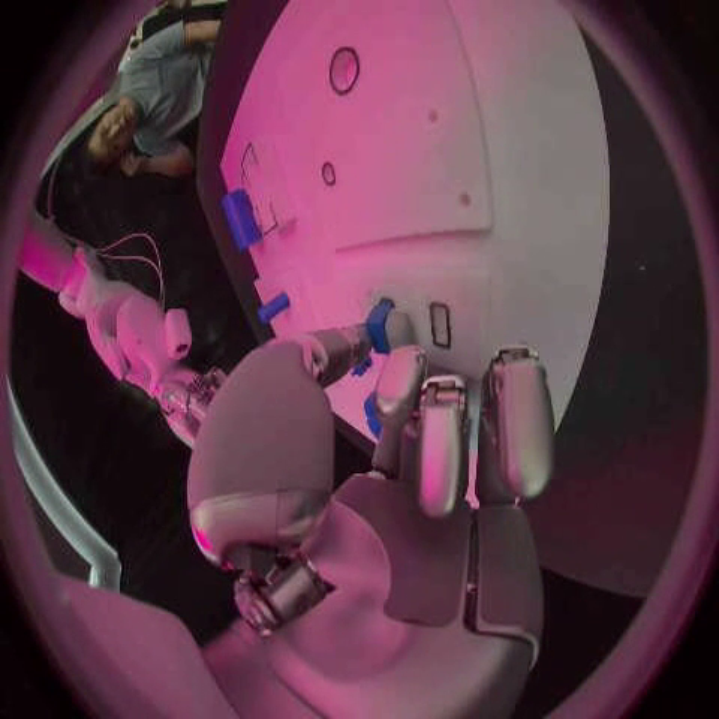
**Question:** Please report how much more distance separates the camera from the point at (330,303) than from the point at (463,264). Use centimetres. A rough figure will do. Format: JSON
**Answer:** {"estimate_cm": 10}

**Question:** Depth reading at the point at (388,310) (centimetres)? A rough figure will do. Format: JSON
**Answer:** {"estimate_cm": 12}

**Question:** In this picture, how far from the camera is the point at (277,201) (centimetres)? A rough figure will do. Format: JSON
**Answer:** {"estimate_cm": 14}

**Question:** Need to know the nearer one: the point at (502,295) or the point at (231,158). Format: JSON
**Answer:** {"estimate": "point at (502,295)"}

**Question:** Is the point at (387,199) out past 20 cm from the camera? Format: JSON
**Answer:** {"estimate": false}

